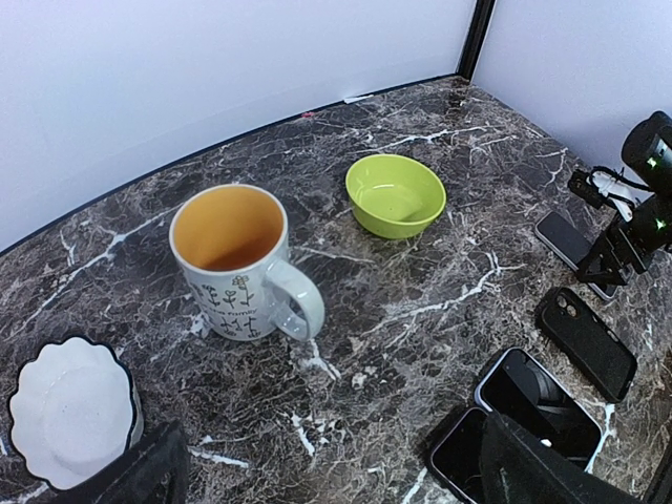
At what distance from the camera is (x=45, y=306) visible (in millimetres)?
321

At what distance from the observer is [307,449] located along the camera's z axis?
0.883 feet

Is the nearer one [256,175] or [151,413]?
[151,413]

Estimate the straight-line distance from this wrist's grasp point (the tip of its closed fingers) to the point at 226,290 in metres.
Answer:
0.17

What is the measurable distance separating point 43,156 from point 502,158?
67.4cm

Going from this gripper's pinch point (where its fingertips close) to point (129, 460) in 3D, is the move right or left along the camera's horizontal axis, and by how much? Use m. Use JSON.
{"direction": "left", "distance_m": 0.049}

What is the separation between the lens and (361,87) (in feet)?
2.05

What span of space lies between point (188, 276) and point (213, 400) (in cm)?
12.1

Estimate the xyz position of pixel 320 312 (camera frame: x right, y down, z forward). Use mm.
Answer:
(-5, 42, 255)

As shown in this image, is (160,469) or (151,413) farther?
(151,413)

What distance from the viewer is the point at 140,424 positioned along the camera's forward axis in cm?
24.4

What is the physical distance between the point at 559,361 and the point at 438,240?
20.0 cm

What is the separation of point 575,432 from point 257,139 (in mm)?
546

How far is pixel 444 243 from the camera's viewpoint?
41.2cm

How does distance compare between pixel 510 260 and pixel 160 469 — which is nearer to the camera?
pixel 160 469

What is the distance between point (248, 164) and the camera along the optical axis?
1.549ft

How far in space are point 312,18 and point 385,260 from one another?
0.38m

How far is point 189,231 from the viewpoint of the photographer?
0.893ft

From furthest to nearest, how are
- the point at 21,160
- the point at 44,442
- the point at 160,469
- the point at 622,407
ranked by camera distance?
1. the point at 21,160
2. the point at 622,407
3. the point at 44,442
4. the point at 160,469

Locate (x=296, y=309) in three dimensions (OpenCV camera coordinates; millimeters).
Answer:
(-24, 43, 276)

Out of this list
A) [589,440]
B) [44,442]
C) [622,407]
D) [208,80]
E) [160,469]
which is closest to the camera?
[160,469]

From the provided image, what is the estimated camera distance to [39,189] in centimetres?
37.0

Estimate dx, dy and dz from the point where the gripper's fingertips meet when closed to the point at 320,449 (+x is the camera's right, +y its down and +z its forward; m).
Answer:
(-0.008, 0.109, 0.178)

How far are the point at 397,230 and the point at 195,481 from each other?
0.30 meters

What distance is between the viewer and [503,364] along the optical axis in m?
0.31

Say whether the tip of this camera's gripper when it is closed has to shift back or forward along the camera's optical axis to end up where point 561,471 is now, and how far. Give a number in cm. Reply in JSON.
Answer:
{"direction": "back", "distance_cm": 3.6}

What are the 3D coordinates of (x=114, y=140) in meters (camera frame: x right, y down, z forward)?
(-0.284, -0.152, 0.408)
